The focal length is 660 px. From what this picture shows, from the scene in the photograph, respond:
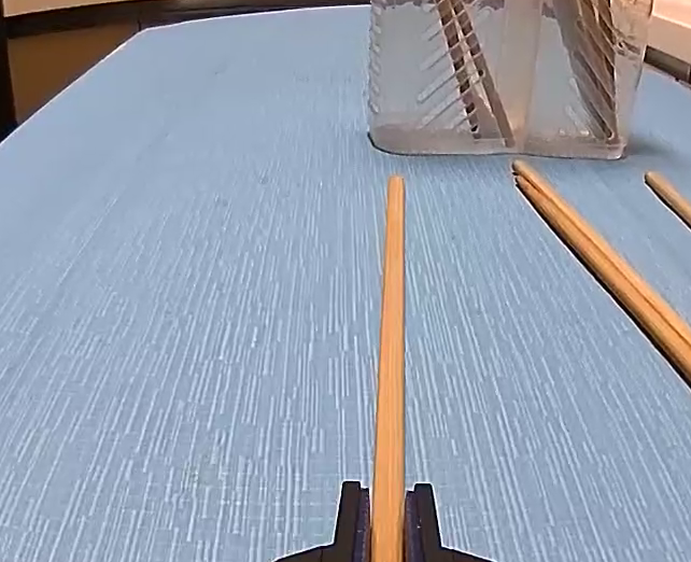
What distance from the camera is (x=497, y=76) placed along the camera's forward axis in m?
0.309

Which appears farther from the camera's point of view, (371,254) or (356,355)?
(371,254)

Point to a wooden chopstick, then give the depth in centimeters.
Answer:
[391,338], 18.4 centimeters

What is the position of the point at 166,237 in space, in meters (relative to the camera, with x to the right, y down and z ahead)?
(-0.066, -0.017, 0.239)

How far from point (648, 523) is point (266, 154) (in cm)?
24.4

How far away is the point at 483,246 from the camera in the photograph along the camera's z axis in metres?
0.235

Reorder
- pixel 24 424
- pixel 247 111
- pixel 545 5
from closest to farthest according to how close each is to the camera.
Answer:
1. pixel 24 424
2. pixel 545 5
3. pixel 247 111

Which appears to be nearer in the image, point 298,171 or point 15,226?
point 15,226

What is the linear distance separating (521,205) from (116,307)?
0.549ft

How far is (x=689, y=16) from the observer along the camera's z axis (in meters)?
0.701

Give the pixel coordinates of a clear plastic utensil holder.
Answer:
(512,10)

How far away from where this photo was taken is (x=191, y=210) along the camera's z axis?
0.852 ft

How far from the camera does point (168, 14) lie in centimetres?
88.6

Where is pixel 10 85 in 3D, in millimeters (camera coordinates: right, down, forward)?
(-508, -303, 883)

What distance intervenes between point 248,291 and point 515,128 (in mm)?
183

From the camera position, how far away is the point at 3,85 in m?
0.873

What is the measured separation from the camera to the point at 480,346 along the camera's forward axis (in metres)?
0.182

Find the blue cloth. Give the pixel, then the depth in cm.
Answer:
(66, 338), 18.2 cm

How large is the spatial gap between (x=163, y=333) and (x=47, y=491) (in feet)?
0.209

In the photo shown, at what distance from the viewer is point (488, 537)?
124mm
